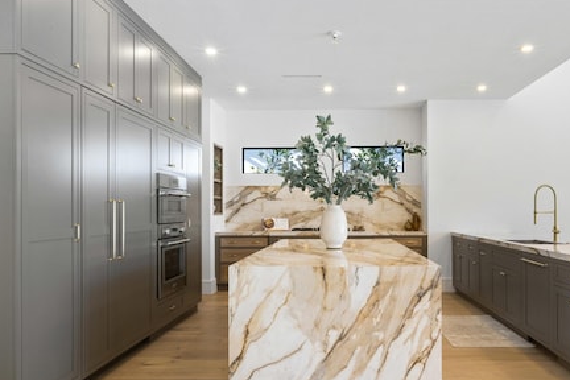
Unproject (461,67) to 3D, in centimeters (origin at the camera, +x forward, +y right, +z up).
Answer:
(437, 190, 131)

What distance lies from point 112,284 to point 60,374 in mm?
677

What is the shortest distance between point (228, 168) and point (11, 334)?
4.45m

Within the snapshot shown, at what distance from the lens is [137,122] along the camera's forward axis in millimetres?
3469

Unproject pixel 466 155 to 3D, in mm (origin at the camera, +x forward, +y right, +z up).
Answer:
(5551, 2506, 481)

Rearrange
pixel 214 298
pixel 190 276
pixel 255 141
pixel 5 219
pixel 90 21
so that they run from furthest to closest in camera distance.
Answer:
pixel 255 141
pixel 214 298
pixel 190 276
pixel 90 21
pixel 5 219

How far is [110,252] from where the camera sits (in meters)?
3.03

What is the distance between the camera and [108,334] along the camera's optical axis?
2.99 meters

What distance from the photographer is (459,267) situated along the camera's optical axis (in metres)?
5.13

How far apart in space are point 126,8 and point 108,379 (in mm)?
2654

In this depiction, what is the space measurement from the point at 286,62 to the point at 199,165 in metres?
1.49

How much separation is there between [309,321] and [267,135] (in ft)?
14.3

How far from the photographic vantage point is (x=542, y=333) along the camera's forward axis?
2.98 meters

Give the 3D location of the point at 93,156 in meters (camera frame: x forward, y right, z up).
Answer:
(2.86, -1.21, 0.21)

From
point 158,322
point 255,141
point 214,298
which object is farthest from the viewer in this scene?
point 255,141

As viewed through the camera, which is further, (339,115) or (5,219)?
(339,115)

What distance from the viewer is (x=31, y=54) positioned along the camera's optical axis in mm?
2348

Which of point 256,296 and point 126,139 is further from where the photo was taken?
point 126,139

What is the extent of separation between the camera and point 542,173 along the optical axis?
537 centimetres

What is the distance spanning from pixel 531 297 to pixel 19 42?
3.79 m

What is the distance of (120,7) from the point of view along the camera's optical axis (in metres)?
3.26

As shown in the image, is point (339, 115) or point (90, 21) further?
point (339, 115)

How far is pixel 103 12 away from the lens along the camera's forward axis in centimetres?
305
